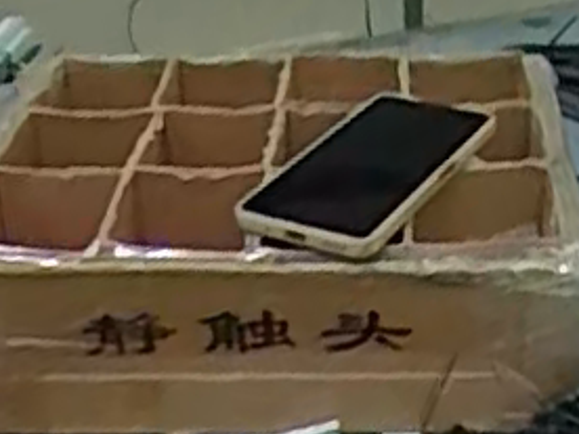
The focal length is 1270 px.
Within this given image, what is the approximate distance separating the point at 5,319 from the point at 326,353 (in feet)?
0.513

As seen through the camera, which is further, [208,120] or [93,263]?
[208,120]

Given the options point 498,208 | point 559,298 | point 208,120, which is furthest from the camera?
point 208,120

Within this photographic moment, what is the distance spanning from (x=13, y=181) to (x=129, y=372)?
0.456 feet

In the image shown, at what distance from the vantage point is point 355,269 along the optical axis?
0.614 m

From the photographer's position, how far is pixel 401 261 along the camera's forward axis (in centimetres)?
61.0

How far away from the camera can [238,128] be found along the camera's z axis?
0.783 meters

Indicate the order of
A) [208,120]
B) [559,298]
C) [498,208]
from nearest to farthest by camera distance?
[559,298] < [498,208] < [208,120]

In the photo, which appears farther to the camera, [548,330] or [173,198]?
[173,198]

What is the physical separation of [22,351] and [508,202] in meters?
0.270

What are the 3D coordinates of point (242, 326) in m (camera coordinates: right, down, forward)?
(-0.023, 0.053, 0.623)

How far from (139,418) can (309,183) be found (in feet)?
0.534

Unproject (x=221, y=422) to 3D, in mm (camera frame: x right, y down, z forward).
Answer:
(-34, 104, 644)

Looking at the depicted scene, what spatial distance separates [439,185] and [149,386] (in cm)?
18.4

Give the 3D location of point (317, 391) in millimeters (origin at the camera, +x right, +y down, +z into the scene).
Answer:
(14, 87, 636)

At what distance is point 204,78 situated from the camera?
2.746ft

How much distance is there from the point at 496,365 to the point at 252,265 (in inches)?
5.15

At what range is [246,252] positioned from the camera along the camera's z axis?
0.618 meters

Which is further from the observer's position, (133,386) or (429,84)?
(429,84)

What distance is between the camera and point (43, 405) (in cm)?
64.8

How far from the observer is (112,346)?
632mm

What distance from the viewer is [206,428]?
64.6 centimetres

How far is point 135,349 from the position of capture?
63.1cm
